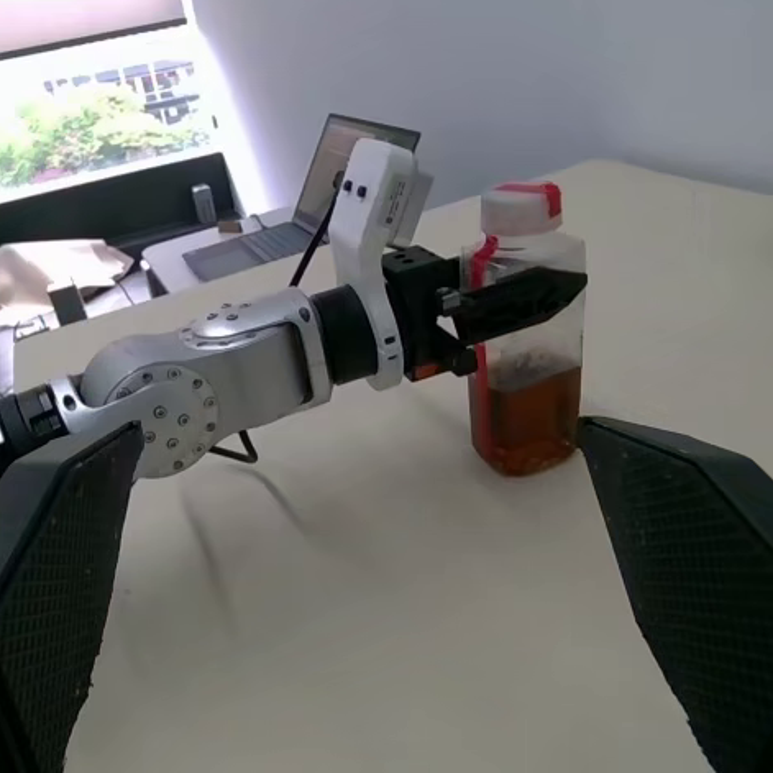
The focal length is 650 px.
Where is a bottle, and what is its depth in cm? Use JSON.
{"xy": [524, 391], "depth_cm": 35.2}
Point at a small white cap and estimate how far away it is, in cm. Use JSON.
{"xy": [517, 207], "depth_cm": 31.6}
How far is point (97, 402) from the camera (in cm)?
29.6
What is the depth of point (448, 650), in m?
0.290
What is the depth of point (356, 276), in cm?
31.7
